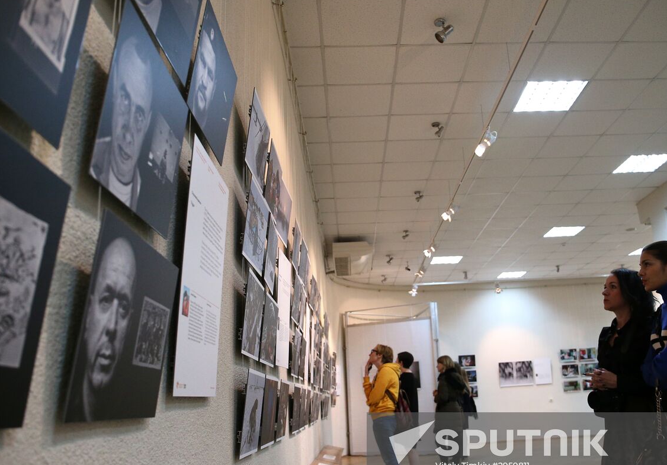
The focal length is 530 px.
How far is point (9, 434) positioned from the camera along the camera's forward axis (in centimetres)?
70

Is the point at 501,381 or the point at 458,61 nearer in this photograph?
the point at 458,61

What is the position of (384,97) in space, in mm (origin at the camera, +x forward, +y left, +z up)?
(5492, -525, 1381)

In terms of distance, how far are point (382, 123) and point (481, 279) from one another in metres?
9.75

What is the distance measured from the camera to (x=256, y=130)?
96.0 inches

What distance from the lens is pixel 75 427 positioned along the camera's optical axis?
86 cm

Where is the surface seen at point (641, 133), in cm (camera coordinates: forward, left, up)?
(652, -377, 121)

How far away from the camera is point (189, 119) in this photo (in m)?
1.52

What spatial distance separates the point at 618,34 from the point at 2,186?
5.24 metres

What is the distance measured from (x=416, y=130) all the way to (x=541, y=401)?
1137 cm

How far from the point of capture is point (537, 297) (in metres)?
15.4

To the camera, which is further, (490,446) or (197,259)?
(490,446)

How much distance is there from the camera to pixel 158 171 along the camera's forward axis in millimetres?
1180

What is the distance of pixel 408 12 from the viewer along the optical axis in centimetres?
431

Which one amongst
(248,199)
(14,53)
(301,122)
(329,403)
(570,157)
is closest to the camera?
(14,53)

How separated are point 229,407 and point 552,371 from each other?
1487 cm

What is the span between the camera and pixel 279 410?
9.69 ft

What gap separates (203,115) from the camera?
159cm

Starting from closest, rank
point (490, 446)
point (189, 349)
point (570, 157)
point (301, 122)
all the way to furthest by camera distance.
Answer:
point (189, 349), point (301, 122), point (570, 157), point (490, 446)

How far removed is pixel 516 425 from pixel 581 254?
5296 mm

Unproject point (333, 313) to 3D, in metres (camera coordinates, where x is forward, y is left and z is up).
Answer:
(11.84, -0.01, -1.80)

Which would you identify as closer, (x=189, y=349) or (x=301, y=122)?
(x=189, y=349)

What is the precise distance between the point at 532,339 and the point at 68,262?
15846 millimetres
